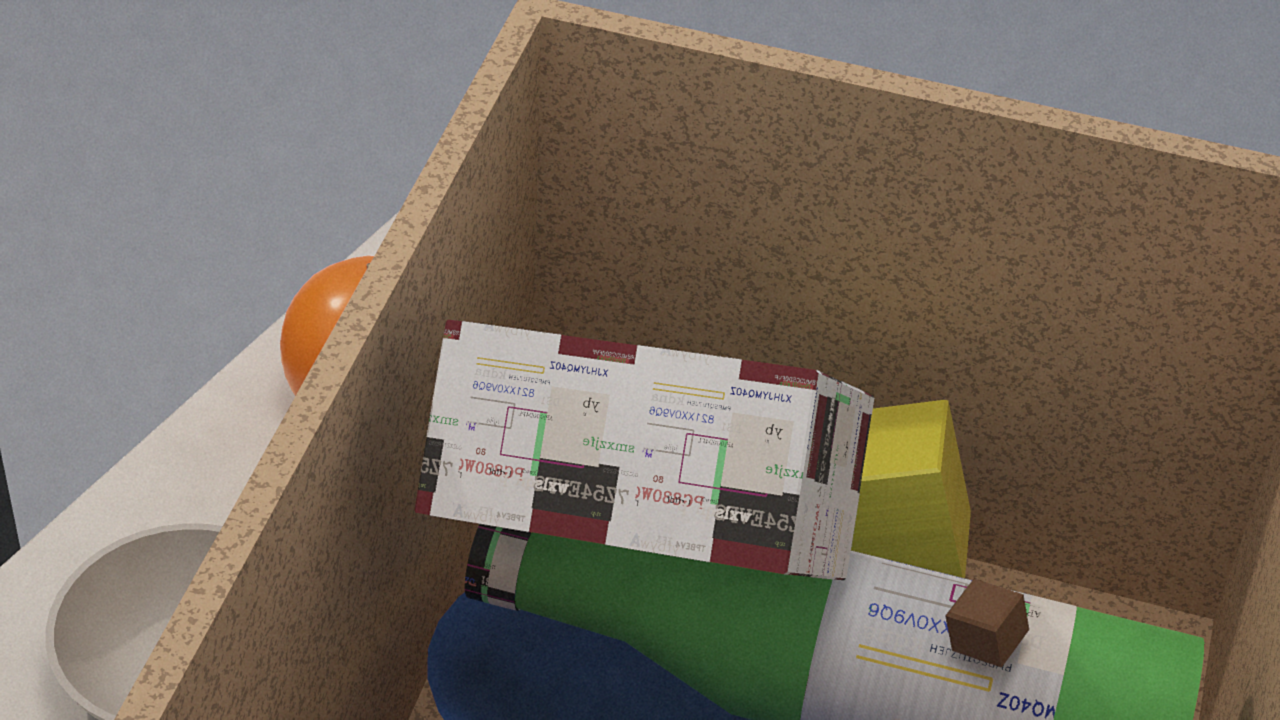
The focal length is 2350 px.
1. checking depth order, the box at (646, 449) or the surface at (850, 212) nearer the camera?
box at (646, 449)
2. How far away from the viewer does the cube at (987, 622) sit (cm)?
69.9
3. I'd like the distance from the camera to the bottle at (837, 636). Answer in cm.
72.4
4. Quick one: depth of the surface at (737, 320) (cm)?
87.7
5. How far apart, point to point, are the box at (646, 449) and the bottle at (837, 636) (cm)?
9.8
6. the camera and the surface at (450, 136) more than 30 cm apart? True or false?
True.
